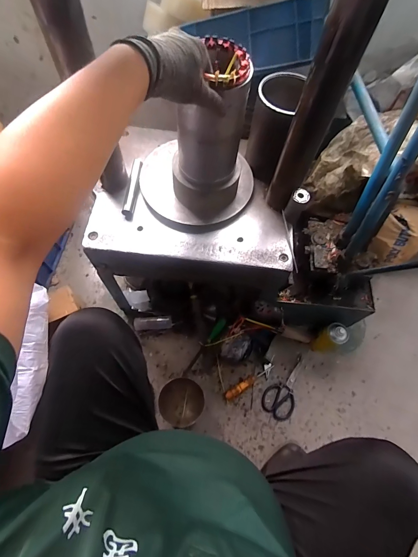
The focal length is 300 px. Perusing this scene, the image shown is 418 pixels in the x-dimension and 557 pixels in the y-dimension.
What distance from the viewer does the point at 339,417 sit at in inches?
36.40

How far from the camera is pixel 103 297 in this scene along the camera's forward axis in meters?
1.040

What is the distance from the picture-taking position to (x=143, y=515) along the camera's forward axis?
274 mm

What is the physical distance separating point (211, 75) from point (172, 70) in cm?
8.9

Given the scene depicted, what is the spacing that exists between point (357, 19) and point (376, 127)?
0.340 metres

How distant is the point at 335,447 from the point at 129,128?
87.8 centimetres

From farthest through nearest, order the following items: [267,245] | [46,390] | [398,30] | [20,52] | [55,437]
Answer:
[20,52] → [398,30] → [267,245] → [46,390] → [55,437]

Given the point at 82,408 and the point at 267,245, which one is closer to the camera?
the point at 82,408

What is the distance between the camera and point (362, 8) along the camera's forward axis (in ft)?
1.189

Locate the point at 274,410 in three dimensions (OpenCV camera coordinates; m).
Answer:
(0.203, 0.409, 0.914)

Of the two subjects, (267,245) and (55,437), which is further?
(267,245)

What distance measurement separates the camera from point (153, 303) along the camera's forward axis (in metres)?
0.970

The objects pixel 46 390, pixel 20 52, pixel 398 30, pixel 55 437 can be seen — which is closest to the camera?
pixel 55 437

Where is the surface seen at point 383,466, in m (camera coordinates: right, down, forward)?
(0.289, 0.311, 0.488)

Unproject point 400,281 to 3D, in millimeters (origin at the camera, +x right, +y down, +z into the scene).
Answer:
(742, 12, 1140)

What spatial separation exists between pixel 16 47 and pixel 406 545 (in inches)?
62.58

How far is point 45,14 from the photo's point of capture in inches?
15.54

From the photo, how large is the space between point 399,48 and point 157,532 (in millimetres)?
1274

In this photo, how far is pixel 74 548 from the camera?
209mm

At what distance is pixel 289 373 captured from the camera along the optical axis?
96.8 cm

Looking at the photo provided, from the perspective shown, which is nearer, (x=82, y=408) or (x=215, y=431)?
(x=82, y=408)

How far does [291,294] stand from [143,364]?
0.439 metres

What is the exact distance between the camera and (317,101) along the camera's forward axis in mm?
470
